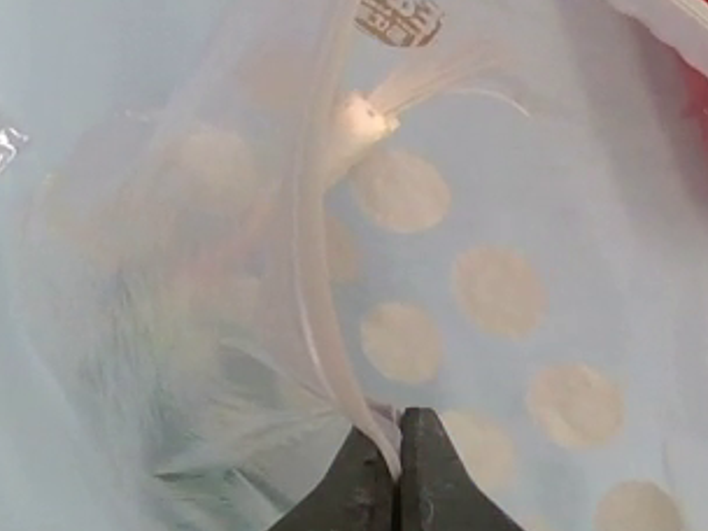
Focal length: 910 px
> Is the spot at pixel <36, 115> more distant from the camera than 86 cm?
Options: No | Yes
No
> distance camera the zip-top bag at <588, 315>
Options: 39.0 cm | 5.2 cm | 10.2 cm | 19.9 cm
39.0 cm
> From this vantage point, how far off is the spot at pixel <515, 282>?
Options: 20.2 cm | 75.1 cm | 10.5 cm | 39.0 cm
39.0 cm
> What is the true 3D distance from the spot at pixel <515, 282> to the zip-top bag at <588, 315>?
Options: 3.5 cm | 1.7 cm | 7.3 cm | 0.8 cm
3.5 cm
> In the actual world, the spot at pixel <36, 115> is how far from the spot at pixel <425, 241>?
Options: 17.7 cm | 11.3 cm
17.7 cm
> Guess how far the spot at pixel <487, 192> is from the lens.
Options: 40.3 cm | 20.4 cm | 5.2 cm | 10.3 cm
40.3 cm
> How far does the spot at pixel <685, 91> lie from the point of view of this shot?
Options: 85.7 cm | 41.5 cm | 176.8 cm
41.5 cm
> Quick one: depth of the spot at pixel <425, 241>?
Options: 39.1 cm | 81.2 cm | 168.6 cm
39.1 cm
